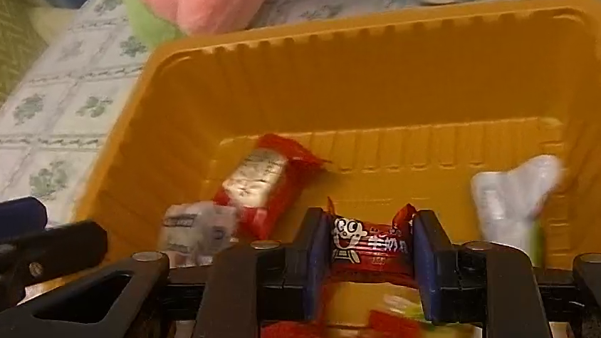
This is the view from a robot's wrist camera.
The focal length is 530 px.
Input: In which direction, right or left, would the orange plastic tray at <414, 101> travel across the frame if it were brought toward the middle?
(A) left
(B) right
Output: (A) left
Input: To centre the orange plastic tray at <414, 101>, which direction would be counterproductive to pan, left or right?
(A) left
(B) right
Output: (A) left
